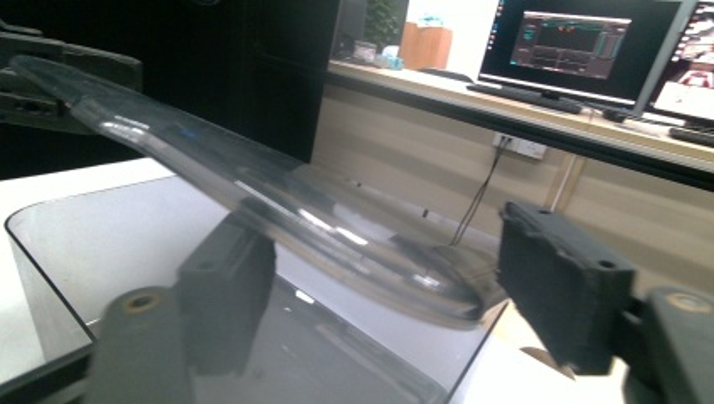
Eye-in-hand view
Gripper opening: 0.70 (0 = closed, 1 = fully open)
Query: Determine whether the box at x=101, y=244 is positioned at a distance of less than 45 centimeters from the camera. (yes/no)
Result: yes
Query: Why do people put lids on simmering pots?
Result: A lid keeps heat and steam in, so food cooks faster.
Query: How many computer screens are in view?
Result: Two screens
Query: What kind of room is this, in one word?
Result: Office
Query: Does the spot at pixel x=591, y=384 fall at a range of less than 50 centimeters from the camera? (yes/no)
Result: yes
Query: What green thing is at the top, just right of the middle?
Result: A leafy plant
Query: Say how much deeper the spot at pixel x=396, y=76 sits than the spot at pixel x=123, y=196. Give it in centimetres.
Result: 124 centimeters
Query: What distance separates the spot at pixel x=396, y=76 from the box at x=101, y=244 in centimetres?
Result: 140 centimeters
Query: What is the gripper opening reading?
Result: The gripper opening reads 0.70.
